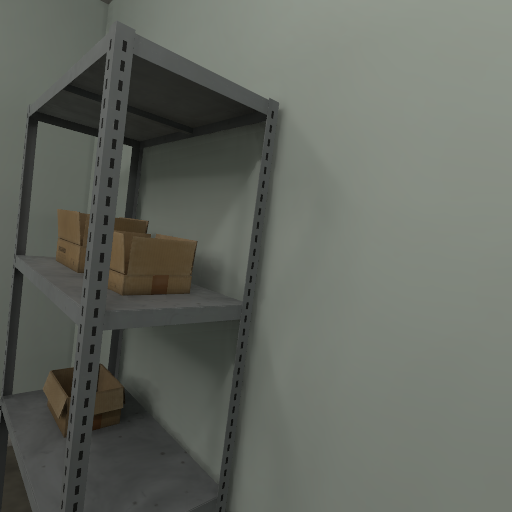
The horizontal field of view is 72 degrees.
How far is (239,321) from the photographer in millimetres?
1082

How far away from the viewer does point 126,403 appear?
1.47m

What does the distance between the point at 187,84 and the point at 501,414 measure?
0.96 meters

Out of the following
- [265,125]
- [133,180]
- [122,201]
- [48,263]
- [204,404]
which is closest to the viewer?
[265,125]

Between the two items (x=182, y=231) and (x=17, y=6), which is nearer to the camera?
(x=182, y=231)

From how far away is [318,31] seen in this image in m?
0.92

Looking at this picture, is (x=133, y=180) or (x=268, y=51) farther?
(x=133, y=180)

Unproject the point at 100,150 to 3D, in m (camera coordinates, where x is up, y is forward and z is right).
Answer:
(0.209, 0.701, -0.308)

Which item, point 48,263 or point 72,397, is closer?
point 72,397

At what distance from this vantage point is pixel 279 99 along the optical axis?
101.0cm

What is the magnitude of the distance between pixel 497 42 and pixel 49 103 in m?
1.30

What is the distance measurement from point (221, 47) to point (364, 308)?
1.03 metres

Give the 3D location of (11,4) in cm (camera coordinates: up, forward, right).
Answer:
(131.5, 185.3, -127.8)

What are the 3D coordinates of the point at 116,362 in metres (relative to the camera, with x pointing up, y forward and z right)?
(-0.510, 1.698, -0.668)

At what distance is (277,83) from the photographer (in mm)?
1020

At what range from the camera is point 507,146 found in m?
0.60

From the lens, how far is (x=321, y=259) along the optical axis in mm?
868

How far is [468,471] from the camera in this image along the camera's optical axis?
2.006 feet

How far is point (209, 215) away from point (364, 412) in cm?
77.9

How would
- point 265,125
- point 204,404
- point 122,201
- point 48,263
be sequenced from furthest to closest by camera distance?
point 122,201 > point 48,263 > point 204,404 > point 265,125

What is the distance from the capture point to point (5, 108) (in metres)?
1.89

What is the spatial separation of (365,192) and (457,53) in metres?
0.30

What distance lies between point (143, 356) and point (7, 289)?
1.06m
